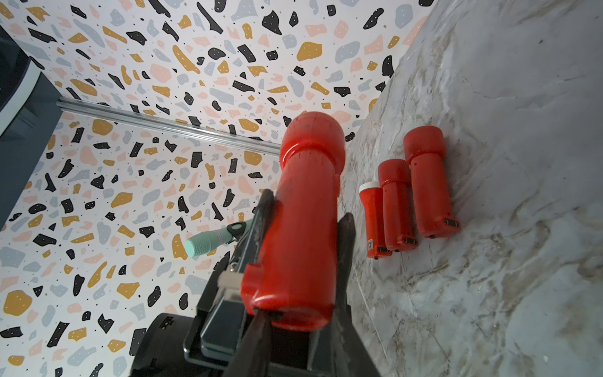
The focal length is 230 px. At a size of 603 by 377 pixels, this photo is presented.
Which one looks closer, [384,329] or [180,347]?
[180,347]

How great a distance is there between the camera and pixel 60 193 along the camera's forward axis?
700mm

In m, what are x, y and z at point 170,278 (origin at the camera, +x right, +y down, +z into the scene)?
(-0.374, 0.240, 0.668)

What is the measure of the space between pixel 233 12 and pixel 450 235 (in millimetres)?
524

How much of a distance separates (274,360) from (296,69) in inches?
21.93

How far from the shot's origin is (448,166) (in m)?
0.274

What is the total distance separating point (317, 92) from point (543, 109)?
1.584ft

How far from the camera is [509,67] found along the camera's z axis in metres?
0.218

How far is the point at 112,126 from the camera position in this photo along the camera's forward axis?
782 mm

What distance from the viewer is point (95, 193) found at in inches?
28.10

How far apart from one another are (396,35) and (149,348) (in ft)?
1.873

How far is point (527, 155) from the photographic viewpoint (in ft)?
0.619

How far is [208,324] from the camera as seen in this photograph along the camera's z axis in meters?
0.118

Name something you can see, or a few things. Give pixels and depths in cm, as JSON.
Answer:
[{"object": "flashlight", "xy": [304, 231], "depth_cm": 10.0}]

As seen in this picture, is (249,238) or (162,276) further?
(162,276)

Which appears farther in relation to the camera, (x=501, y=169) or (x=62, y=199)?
(x=62, y=199)

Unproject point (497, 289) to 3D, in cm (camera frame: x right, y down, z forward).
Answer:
(16.2, 7.8, 19.4)

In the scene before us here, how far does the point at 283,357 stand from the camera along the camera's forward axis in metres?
0.128
